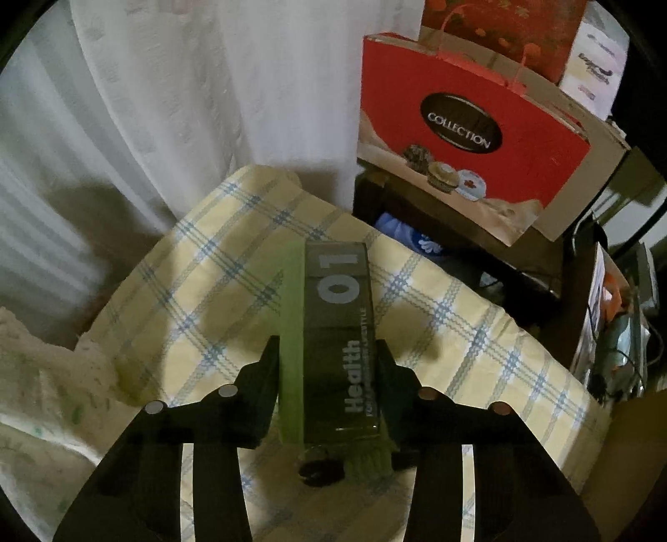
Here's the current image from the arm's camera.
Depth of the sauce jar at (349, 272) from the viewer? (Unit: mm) not in this picture
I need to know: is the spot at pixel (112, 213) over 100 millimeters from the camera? yes
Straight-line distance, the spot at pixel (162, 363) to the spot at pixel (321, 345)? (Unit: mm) 102
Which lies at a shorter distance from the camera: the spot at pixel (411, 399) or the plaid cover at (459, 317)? spot at pixel (411, 399)
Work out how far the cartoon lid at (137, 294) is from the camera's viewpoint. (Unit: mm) no cartoon lid in view
